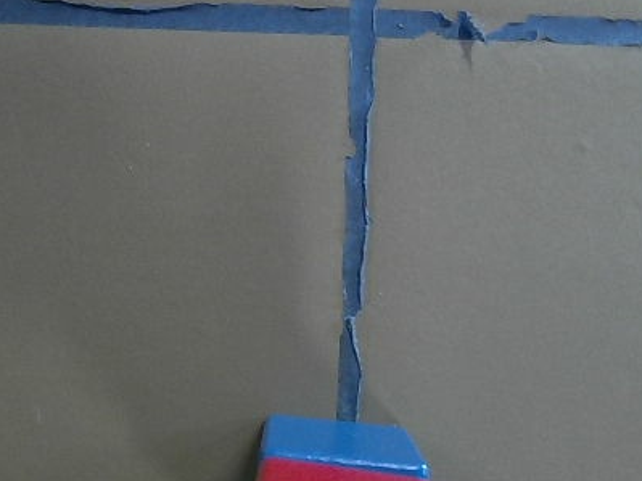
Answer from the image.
[request] Where along the depth axis is the spot at <131, 164>, counting from the camera?
[A] 263 mm
[B] 452 mm
[C] 775 mm
[reply] [A] 263 mm
[request] Please tell me the depth of the spot at <448, 4> as seen from the camera.
[A] 383 mm
[B] 268 mm
[reply] [B] 268 mm
[request] how far is it the spot at <65, 227> to the spot at <139, 407>
[A] 144 mm
[B] 69 mm
[reply] [B] 69 mm
[request] What distance is there between the spot at <131, 164> and the spot at <438, 116>?
[A] 158 mm
[B] 110 mm
[reply] [B] 110 mm
[request] depth from camera for the spot at <544, 34>
[A] 270 mm
[B] 133 mm
[C] 66 mm
[reply] [A] 270 mm
[request] From where this photo was taken, how far away is the spot at <456, 193>?
[A] 173 mm
[B] 111 mm
[C] 268 mm
[D] 417 mm
[reply] [C] 268 mm
[request] need distance the spot at <544, 34> to the spot at <448, 4>
[A] 102 mm
[B] 21 mm
[C] 36 mm
[D] 61 mm
[reply] [C] 36 mm
[request] What's the distance to the spot at <438, 116> from the camera position?
[A] 268 mm
[B] 562 mm
[reply] [A] 268 mm
